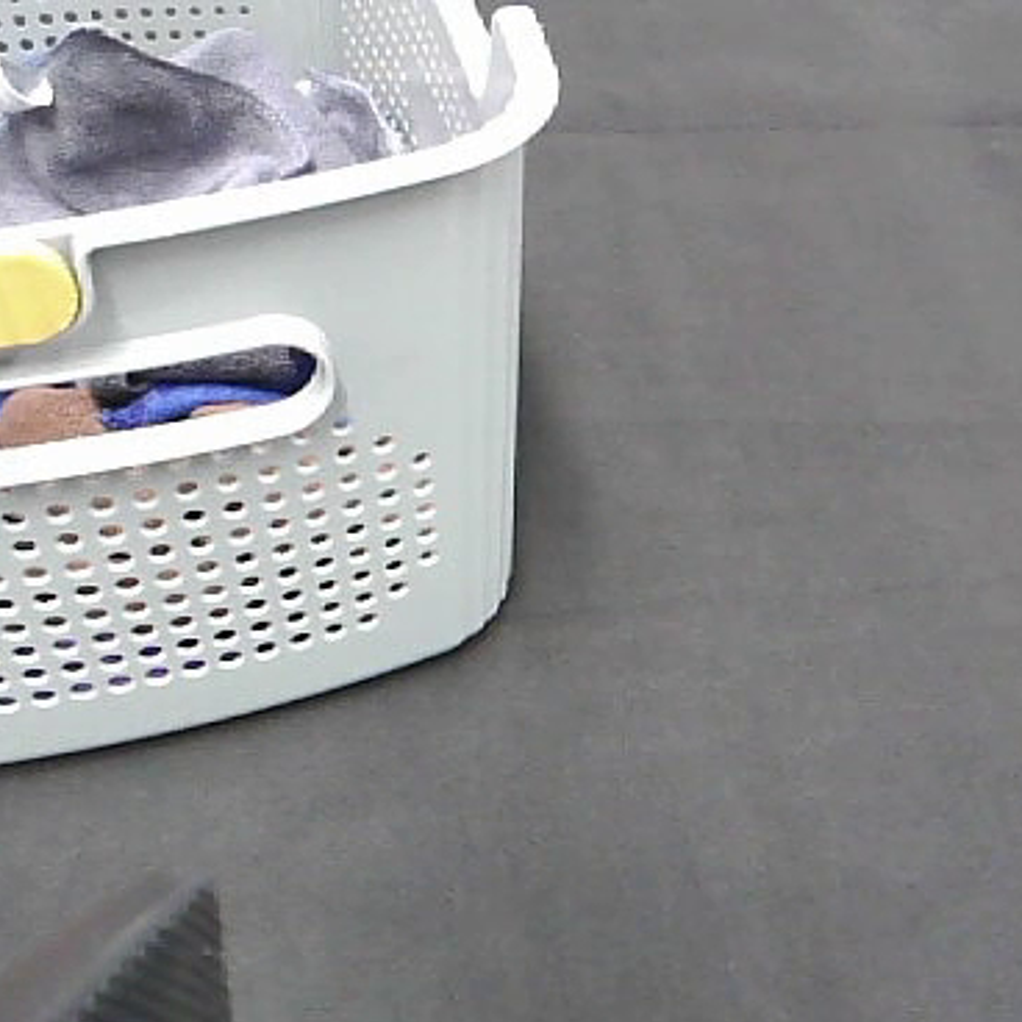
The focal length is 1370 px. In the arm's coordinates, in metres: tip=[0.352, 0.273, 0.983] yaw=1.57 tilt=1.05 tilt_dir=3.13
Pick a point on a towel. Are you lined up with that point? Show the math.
Towel: pixel (156, 123)
Spot straight below the gripper: below the image
Error right in the image ≈ -0.169 m
Error up in the image ≈ 0.376 m
Image right, in the arm's axes = (cos(yaw), sin(yaw)) = (cos(1.57), sin(1.57)) = (0.001, 1.000)
Image up, in the arm's axes = (-sin(yaw), cos(yaw)) = (-1.000, 0.001)
Move = error right · image right + error up · image up = -0.169 · (0.001, 1.000) + 0.376 · (-1.000, 0.001) = (-0.376, -0.169) m
Target = tip + move = (0.352, 0.273) + (-0.376, -0.169) = (-0.024, 0.104) m
Length of the move = √((-0.376)² + (-0.169)²) = 0.412 m
Lined up (within 0.02 m)? 0.412 ≥ 0.02, so no
